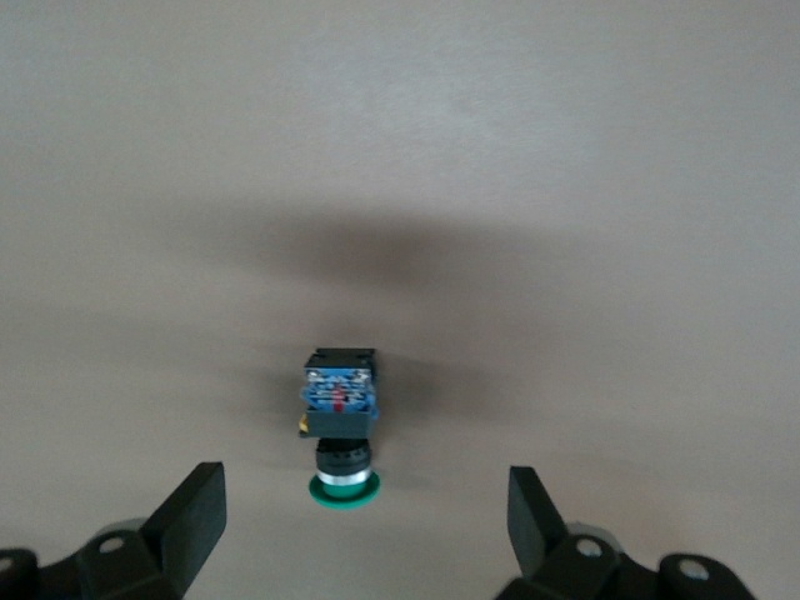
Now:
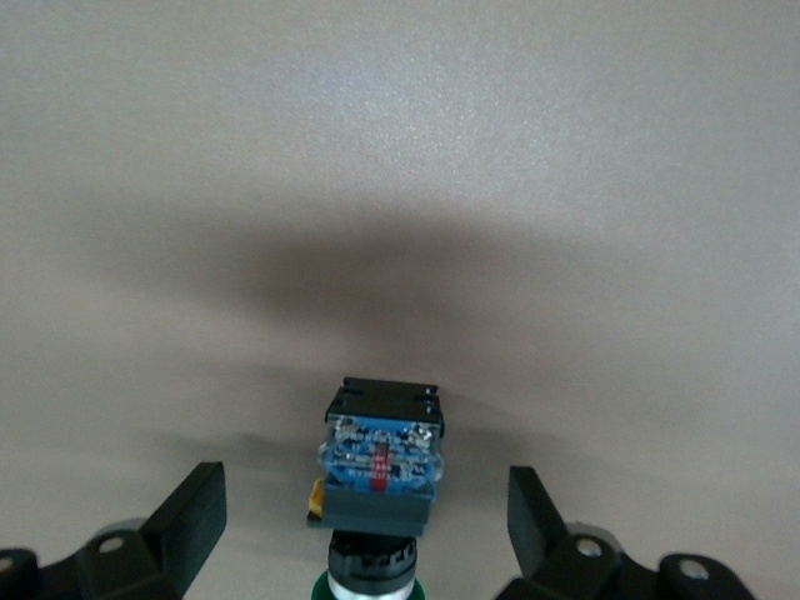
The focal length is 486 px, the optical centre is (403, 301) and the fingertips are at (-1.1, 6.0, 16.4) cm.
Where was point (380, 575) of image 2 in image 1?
[345, 463]
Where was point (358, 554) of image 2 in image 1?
[330, 451]
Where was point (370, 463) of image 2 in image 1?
[331, 395]
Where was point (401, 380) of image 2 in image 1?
[352, 346]
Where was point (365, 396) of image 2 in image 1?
[326, 357]
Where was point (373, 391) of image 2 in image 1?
[331, 354]
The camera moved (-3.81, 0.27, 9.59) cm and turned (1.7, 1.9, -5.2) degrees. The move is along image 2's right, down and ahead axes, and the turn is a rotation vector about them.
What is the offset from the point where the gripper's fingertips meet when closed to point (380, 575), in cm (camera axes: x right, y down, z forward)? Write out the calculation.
Match in image 1: (345, 463)
Lens distortion: small
Corrected for the turn = (345, 463) rotated by (-1.7, -1.9, 5.2) degrees = (313, 473)
Parallax in y = 473 - 575 = -102 px
Pixels from centre = 473 - 301 = 172 px
Depth = (focal length × move down - pixels from centre × move ahead) / parallax = (486 × 0.27 - 172 × 9.59) / (-102) = (131.22 - 1649.48) / (-102) = -1518.26 / (-102) = 14.9 cm
Right of the camera = (x - centre x) × depth / focal length = (380 - 403) × 14.9 / 486 = -0.7 cm
Down from the camera = (y - centre y) × depth / focal length = (575 - 301) × 14.9 / 486 = 8.4 cm
Offset = (right, down, depth) - fingertips = (-0.7, 8.4, 14.9) - (-1.1, 6.0, 16.4) = (0.4, 2.4, -1.5) cm
Is that point where the fingertips would close? no
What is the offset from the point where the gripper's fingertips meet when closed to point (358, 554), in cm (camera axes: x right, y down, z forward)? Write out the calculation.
Match in image 1: (330, 451)
Lens distortion: small
Corrected for the turn = (330, 451) rotated by (-1.7, -1.9, 5.2) degrees = (298, 460)
Parallax in y = 460 - 554 = -94 px
Pixels from centre = 460 - 301 = 159 px
Depth = (focal length × move down - pixels from centre × move ahead) / parallax = (486 × 0.27 - 159 × 9.59) / (-94) = (131.22 - 1524.81) / (-94) = -1393.59 / (-94) = 14.8 cm
Right of the camera = (x - centre x) × depth / focal length = (358 - 403) × 14.8 / 486 = -1.4 cm
Down from the camera = (y - centre y) × depth / focal length = (554 - 301) × 14.8 / 486 = 7.7 cm
Offset = (right, down, depth) - fingertips = (-1.4, 7.7, 14.8) - (-1.1, 6.0, 16.4) = (-0.3, 1.7, -1.6) cm
Is that point where the fingertips would close? maybe
